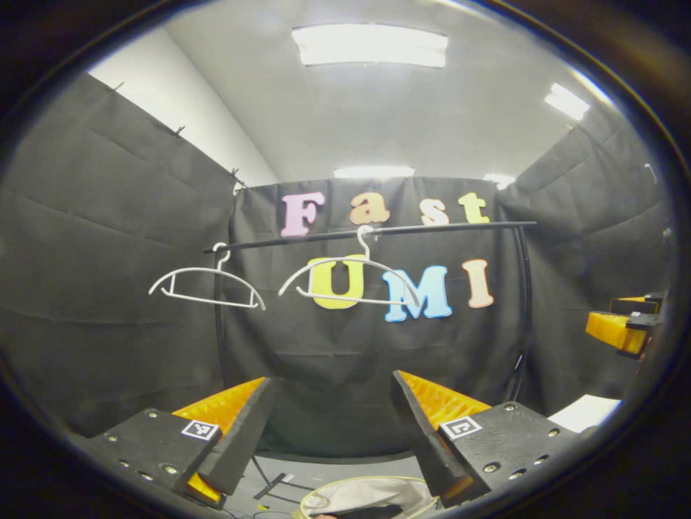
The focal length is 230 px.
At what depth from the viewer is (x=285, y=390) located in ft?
2.806

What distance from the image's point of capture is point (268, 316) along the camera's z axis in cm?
90.8

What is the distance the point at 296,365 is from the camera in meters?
0.882

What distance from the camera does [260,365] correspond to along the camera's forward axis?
34.47 inches

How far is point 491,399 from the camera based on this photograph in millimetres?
688

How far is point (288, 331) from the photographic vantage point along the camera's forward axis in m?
0.901

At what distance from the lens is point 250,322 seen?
2.953ft

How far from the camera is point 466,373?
0.788m
